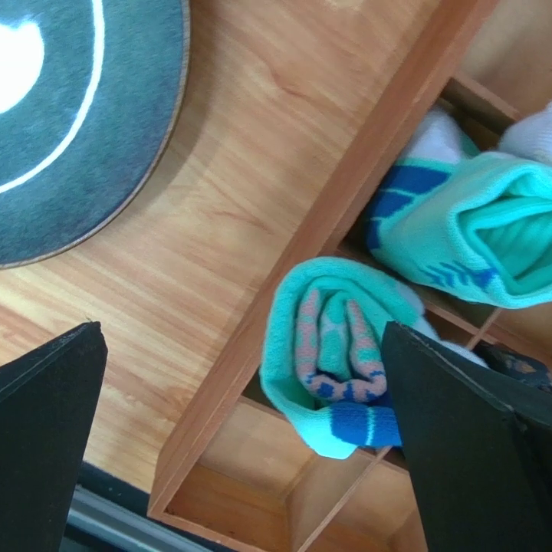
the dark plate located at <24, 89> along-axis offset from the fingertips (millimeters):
122
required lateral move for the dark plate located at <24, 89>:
left
